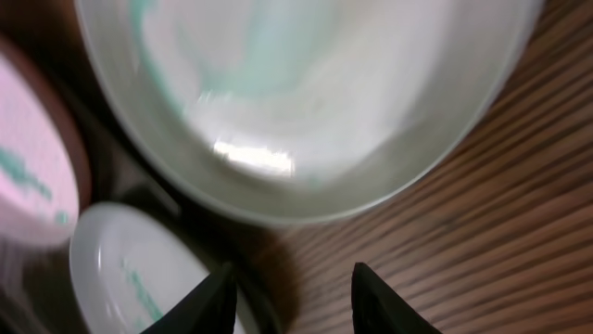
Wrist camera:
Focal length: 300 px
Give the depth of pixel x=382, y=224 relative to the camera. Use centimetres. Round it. Approximately 14 centimetres.
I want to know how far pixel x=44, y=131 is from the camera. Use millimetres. About 213 millimetres from the camera.
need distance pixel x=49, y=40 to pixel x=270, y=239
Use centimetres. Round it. Around 19 centimetres.
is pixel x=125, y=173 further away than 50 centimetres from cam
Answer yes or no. no
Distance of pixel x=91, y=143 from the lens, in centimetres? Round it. Roughly 21 centimetres.
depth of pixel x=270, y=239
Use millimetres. It's about 175 millimetres away.
